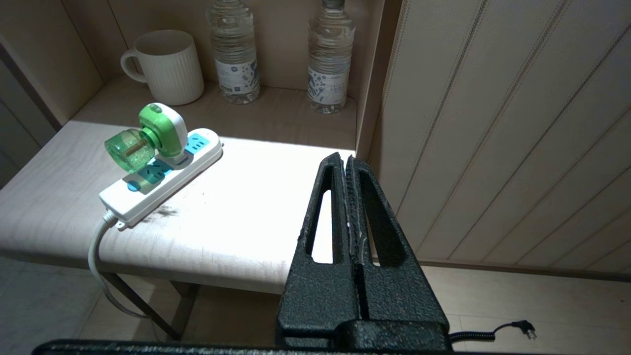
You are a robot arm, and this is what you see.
What depth does the camera see the power strip at 163,183 at? I need it in m.
=> 0.439 m
What depth does the camera see the white table at 236,221 at? I need it in m.
=> 0.430 m
What depth does the camera see the mug at 170,66 at? I need it in m.
=> 0.540 m
